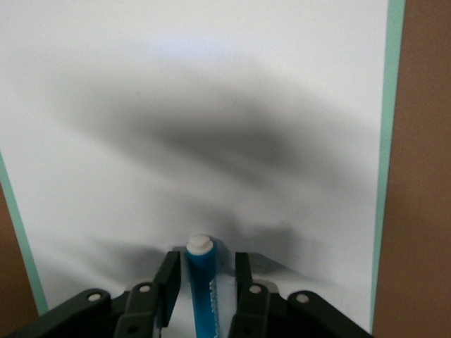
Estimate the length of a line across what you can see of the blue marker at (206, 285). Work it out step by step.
True size ≈ 1.4 cm
Endpoints: (191, 287), (215, 285)
Size in the image = √((215 - 191)² + (287 - 285)²) = 24 px
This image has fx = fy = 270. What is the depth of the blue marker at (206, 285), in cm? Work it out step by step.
Distance = focal length × true size / size in the image = 270 × 1.4 / 24 = 15.8 cm
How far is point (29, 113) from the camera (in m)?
0.148
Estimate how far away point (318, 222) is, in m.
0.156
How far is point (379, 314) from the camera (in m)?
0.172
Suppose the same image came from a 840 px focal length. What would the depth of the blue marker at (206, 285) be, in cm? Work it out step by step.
Distance = focal length × true size / size in the image = 840 × 1.4 / 24 = 49.0 cm
